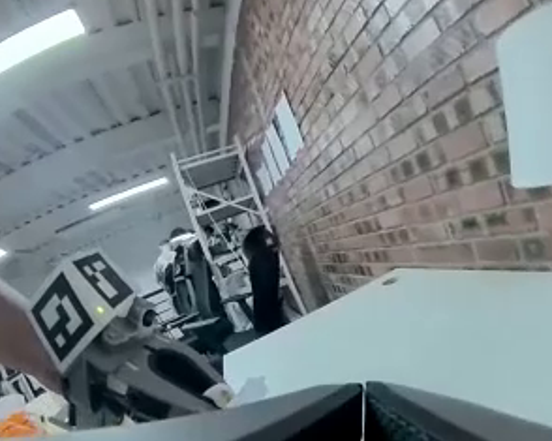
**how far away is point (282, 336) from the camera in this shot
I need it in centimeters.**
About 70 cm.

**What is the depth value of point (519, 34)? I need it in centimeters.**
Maybe 18 cm.

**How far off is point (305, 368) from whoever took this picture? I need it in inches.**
Looks like 19 in.

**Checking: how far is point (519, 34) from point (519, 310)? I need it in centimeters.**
37 cm

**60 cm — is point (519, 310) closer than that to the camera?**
yes

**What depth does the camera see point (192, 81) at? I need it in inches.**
I'd say 102 in.

